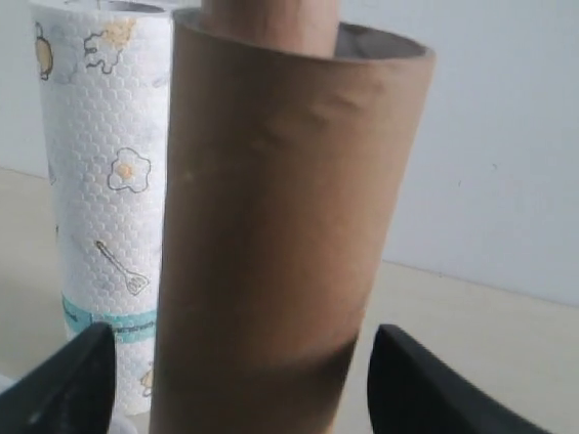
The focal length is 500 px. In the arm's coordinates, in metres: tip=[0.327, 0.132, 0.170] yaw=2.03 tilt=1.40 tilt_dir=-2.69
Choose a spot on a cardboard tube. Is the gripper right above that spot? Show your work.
Cardboard tube: at (290, 143)
Where the gripper would land: (247, 357)
Error right in the picture ≈ 0.003 m
Error up in the picture ≈ -0.013 m (measured in the arm's xy plane; from this camera angle, the point appears above the landing spot)
Picture right, in the arm's axes = (cos(yaw), sin(yaw)) = (cos(2.03), sin(2.03)) = (-0.443, 0.896)
Picture up, in the arm's axes = (-sin(yaw), cos(yaw)) = (-0.896, -0.443)
Move = error right * picture right + error up * picture up = 0.003 * (-0.443, 0.896) + (-0.013) * (-0.896, -0.443) = (0.010, 0.008) m
New position = tip + move = (0.327, 0.132) + (0.010, 0.008) = (0.337, 0.140) m
Length of the move = sqrt(0.010^2 + 0.008^2) = 0.013 m
Lined up (within 0.02 m)? 0.013 < 0.02, so yes
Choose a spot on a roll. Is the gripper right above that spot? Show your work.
Roll: at (104, 51)
Where the gripper would land: (247, 357)
Error right in the picture ≈ -0.066 m
Error up in the picture ≈ 0.148 m
Picture right, in the arm's axes = (cos(yaw), sin(yaw)) = (cos(2.03), sin(2.03)) = (-0.443, 0.896)
Picture up, in the arm's axes = (-sin(yaw), cos(yaw)) = (-0.896, -0.443)
Move = error right * picture right + error up * picture up = -0.066 * (-0.443, 0.896) + 0.148 * (-0.896, -0.443) = (-0.103, -0.125) m
New position = tip + move = (0.327, 0.132) + (-0.103, -0.125) = (0.224, 0.007) m
Length of the move = sqrt((-0.103)^2 + (-0.125)^2) = 0.162 m
Lined up (within 0.02 m)? 0.162 >= 0.02, so no
